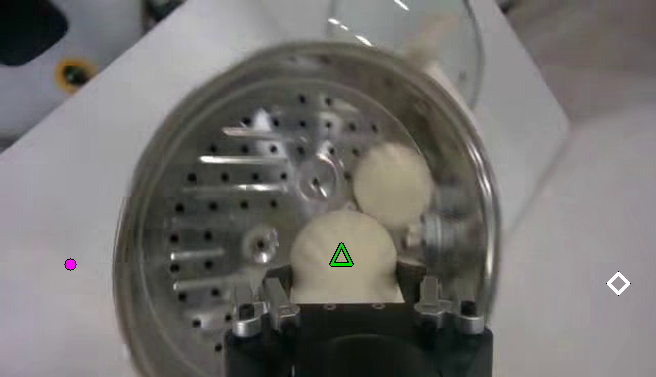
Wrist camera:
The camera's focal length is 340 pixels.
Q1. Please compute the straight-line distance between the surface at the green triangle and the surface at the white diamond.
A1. I get 42.7 centimeters.

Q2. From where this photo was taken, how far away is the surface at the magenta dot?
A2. Around 35.2 centimeters.

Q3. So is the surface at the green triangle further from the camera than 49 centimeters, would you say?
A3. No.

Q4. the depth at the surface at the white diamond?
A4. 43.5 centimeters or so.

